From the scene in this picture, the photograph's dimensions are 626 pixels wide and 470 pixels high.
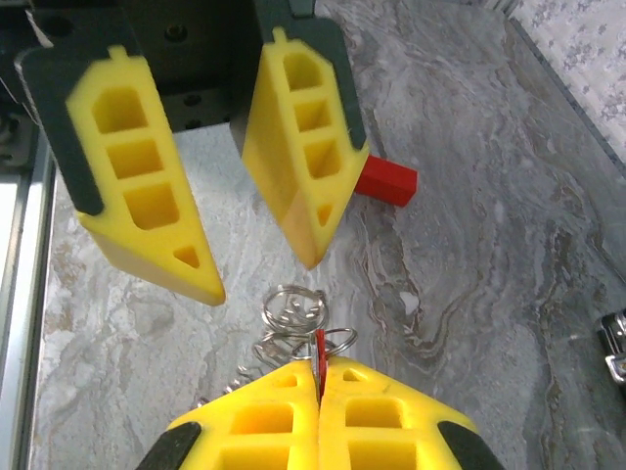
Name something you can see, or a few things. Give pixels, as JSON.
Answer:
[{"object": "thin red key", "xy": [320, 351]}]

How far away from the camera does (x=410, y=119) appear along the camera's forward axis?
1.588 ft

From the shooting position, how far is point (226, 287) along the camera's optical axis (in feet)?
1.03

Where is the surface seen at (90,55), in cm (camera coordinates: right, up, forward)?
(-5.2, 4.2, 8.8)

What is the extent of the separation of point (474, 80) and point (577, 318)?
14.41 inches

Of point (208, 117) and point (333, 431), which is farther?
point (208, 117)

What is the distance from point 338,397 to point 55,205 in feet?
1.08

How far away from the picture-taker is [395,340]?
329mm

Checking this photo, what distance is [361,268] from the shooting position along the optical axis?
0.36 m

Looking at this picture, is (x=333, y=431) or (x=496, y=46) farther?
(x=496, y=46)

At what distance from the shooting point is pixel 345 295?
339mm

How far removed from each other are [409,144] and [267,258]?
0.776 ft

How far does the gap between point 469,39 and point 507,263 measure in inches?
16.72

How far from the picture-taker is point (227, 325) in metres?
0.30

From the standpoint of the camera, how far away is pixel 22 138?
1.079ft

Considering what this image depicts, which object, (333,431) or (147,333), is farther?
(147,333)

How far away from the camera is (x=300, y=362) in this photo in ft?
0.29

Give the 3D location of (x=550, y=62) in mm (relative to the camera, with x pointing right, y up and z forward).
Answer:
(417, 306, 669)
